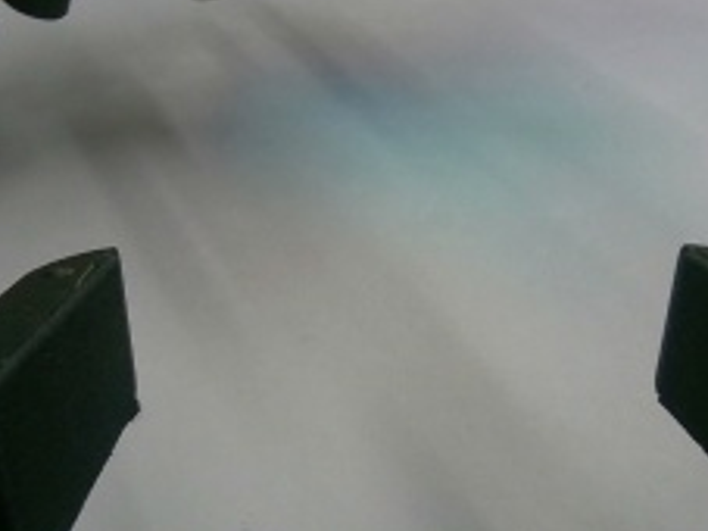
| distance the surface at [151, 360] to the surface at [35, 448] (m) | 0.148 |
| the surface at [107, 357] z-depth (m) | 0.089 |
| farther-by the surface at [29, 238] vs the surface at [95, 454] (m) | 0.176 |
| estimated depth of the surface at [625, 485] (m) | 0.166 |
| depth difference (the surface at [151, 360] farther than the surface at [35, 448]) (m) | 0.144 |
